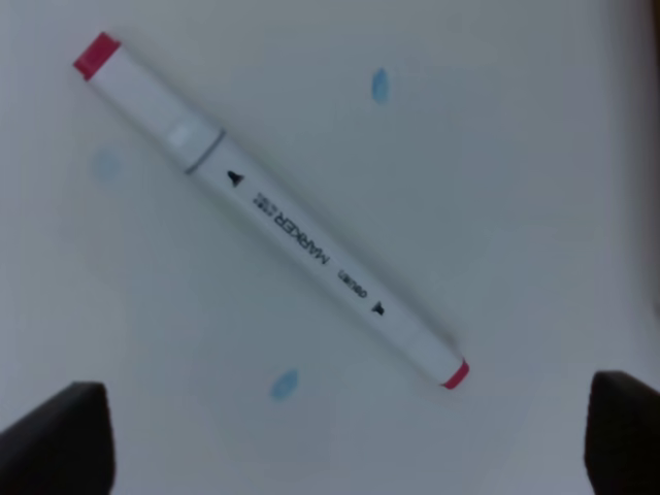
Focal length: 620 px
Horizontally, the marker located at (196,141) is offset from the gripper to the left.
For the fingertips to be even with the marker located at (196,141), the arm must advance 3in.
